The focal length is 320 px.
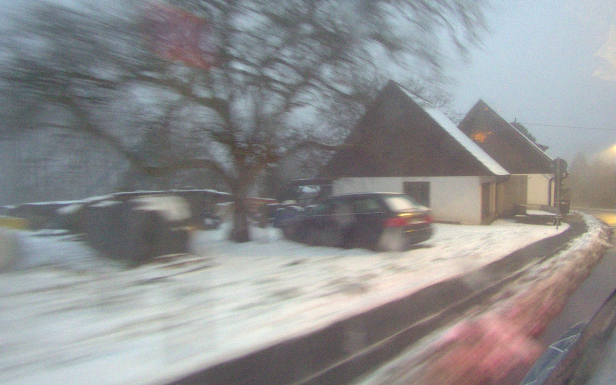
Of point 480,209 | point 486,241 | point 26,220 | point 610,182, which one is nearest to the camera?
point 486,241

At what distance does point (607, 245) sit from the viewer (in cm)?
912

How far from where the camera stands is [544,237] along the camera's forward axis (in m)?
9.92

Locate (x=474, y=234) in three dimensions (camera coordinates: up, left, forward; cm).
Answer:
(-131, -505, 942)

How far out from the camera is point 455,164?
15.7 meters

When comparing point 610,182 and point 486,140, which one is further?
point 610,182

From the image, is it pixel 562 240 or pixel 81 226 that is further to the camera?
pixel 81 226

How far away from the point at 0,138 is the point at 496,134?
2266 cm

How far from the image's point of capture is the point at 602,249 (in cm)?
816

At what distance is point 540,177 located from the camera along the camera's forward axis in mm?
18580

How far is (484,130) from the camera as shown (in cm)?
2021

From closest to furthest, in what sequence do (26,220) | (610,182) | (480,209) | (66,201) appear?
1. (26,220)
2. (480,209)
3. (66,201)
4. (610,182)

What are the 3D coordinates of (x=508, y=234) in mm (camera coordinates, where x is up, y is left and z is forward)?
(-1305, -6078, 9483)

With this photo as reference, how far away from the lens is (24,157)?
7524 millimetres

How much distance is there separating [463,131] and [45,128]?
1981 cm

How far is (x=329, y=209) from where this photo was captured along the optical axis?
802 centimetres

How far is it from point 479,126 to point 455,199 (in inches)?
286

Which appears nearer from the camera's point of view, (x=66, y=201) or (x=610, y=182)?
(x=66, y=201)

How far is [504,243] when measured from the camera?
7925mm

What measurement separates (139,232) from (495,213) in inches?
788

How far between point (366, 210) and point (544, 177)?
17011 mm

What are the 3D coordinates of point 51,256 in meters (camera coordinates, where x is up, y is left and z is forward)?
(-1.66, 6.42, 8.10)

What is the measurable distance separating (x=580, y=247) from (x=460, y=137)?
8.40m
